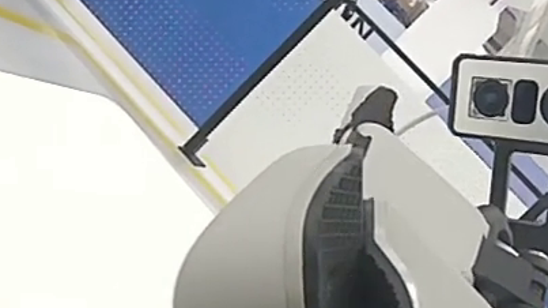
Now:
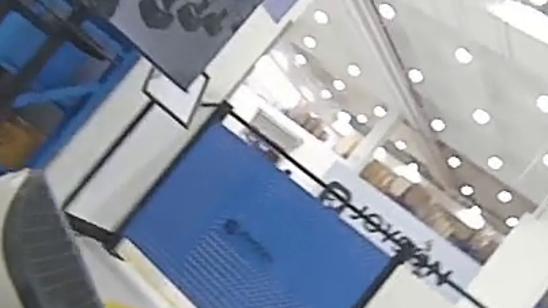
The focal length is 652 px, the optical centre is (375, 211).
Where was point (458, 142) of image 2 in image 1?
out of view
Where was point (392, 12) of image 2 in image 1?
out of view
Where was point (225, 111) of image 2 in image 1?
out of view
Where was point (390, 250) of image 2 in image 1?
out of view
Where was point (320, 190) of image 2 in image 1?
out of view
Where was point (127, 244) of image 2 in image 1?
out of view
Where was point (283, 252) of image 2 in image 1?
out of view
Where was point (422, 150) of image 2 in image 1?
out of view
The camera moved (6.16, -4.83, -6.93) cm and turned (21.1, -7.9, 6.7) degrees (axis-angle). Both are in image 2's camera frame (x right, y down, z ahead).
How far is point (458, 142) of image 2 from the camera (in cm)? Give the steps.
Same point in image 1: out of view, so can't triangulate
Estimated depth ~ 824.4 cm
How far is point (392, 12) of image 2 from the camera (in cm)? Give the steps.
Same point in image 1: out of view, so can't triangulate
Estimated depth ~ 742.8 cm
